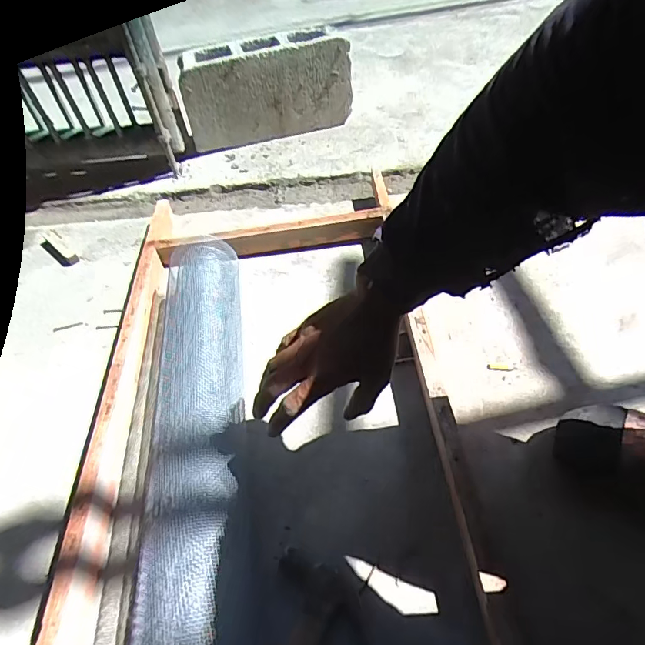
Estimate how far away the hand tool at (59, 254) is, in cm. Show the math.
Opposite edges: (40, 244), (77, 263)
Actual size across the view ≈ 8.1 cm
Apparent size = √((77 − 40)² + (263 − 244)²) = 42 px
Focal length ≈ 460 px
Distance = focal length × actual size / apparent size = 460 × 8.1 / 42 = 88.7 cm
